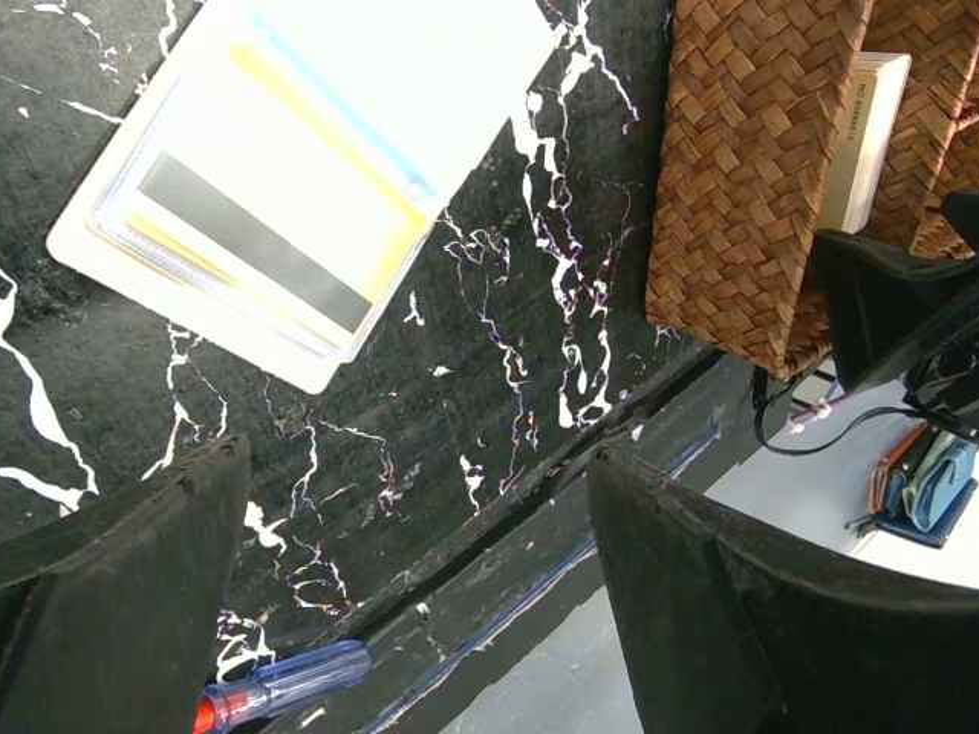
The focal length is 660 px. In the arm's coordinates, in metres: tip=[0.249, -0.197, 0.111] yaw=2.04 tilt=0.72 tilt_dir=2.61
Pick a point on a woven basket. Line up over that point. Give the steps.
Woven basket: at (764, 52)
Going straight down, the gripper lands at: (259, 322)
Offset right in the image ≈ 0.199 m
Offset up in the image ≈ 0.073 m
Image right, in the arm's axes = (cos(yaw), sin(yaw)) = (cos(2.04), sin(2.04)) = (-0.452, 0.892)
Image up, in the arm's axes = (-sin(yaw), cos(yaw)) = (-0.892, -0.452)
Move = offset right × image right + offset up × image up = 0.199 × (-0.452, 0.892) + 0.073 × (-0.892, -0.452) = (-0.155, 0.145) m
Target = tip + move = (0.249, -0.197) + (-0.155, 0.145) = (0.094, -0.052) m
Distance to move = √((-0.155)² + 0.145²) = 0.212 m
Lined up before the move (within 0.02 m)? 0.212 ≥ 0.02, so no
